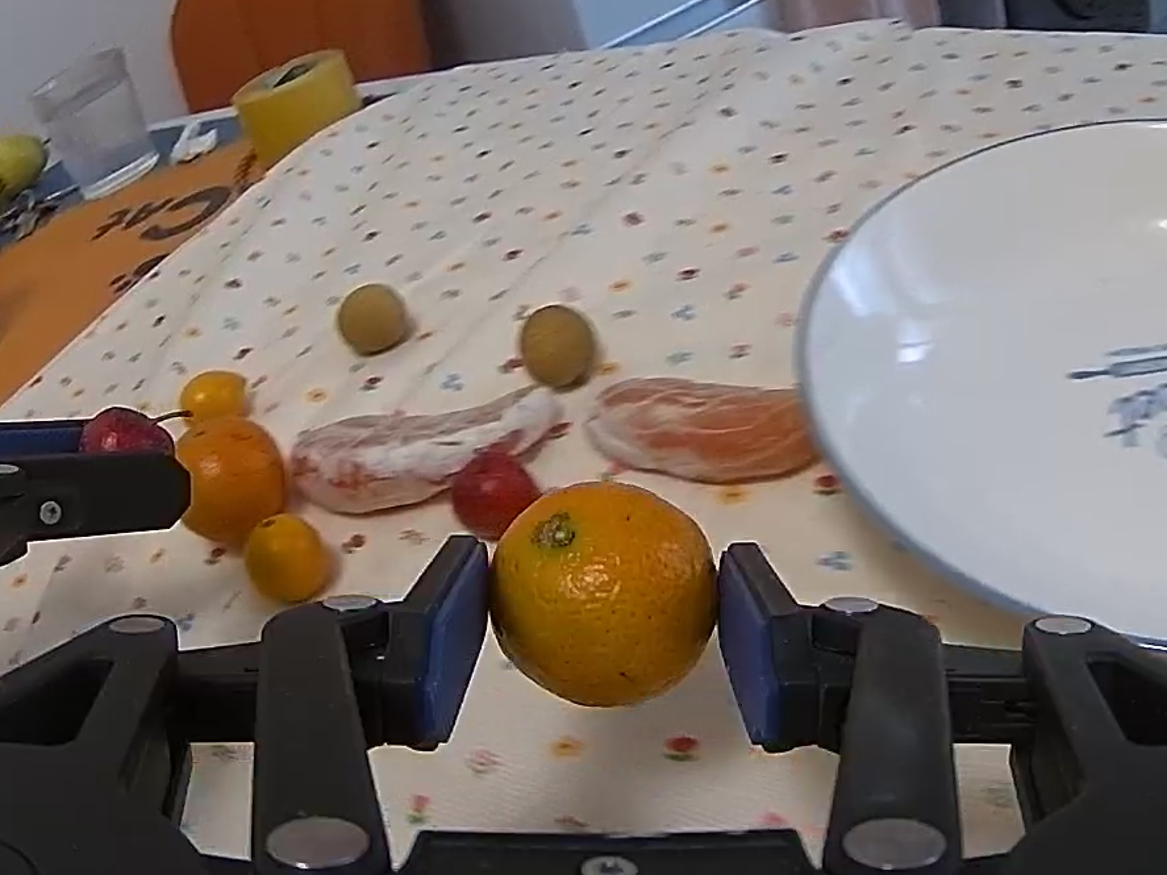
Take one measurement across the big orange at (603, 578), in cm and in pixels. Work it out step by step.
Actual span ≈ 3.3 cm
Edges: (603, 482), (603, 708)
Span in the image = 708 - 482 = 226 px
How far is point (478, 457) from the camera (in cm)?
27.4
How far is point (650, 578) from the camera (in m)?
0.132
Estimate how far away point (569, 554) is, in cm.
13.4
